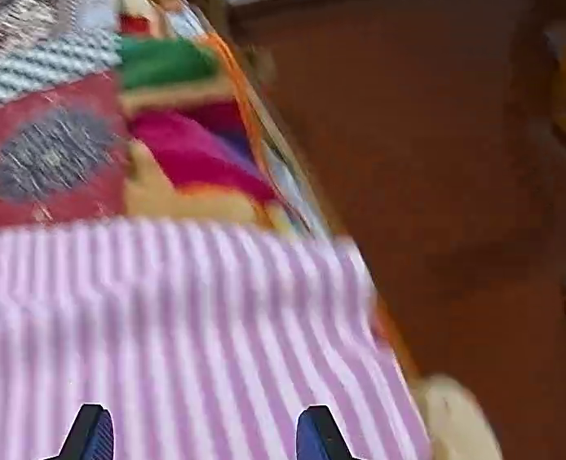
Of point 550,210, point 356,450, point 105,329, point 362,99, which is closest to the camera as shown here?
point 356,450

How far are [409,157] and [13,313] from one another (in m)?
1.04

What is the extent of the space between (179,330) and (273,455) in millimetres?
81

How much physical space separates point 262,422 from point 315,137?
1074mm

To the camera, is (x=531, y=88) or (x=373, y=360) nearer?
(x=373, y=360)

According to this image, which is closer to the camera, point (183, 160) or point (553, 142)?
point (183, 160)

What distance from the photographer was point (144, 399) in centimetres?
20.8

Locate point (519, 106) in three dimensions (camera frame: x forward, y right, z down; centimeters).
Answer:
(128.6, 66.9, -36.0)

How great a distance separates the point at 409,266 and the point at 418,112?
515mm

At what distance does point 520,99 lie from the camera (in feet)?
4.30

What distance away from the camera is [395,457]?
0.20 metres

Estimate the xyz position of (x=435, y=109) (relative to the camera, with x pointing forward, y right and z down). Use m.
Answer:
(1.284, 0.412, -0.326)

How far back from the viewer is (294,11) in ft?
5.77

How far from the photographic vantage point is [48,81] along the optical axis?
18.57 inches

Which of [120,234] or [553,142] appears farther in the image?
[553,142]

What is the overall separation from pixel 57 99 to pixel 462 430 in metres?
0.45

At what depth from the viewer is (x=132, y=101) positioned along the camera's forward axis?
44.6 centimetres

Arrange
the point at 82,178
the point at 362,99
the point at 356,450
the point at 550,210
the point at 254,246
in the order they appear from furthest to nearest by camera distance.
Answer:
the point at 362,99, the point at 550,210, the point at 82,178, the point at 254,246, the point at 356,450

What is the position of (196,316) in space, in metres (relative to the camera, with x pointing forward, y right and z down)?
(0.246, -0.043, 0.043)

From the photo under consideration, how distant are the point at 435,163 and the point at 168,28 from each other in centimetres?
70.7

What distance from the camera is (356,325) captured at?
255 mm

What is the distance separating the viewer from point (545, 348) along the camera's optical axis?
0.80 m

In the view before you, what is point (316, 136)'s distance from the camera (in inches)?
48.56
